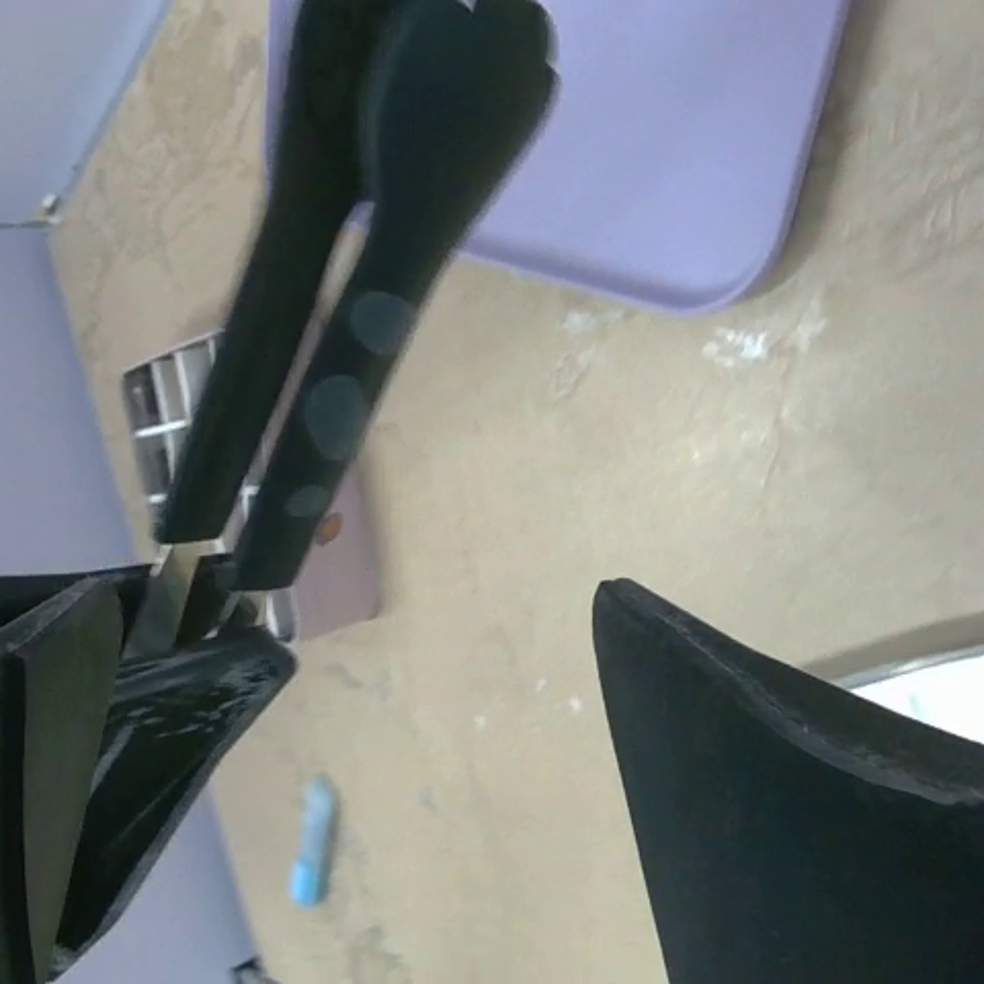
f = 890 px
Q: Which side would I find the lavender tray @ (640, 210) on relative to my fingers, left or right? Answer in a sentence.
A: With respect to the fingers, the lavender tray @ (640, 210) is located on the right.
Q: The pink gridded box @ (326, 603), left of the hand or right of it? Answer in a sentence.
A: The pink gridded box @ (326, 603) lies to the gripper's left.
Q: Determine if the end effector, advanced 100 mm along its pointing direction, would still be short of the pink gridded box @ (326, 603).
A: Yes.
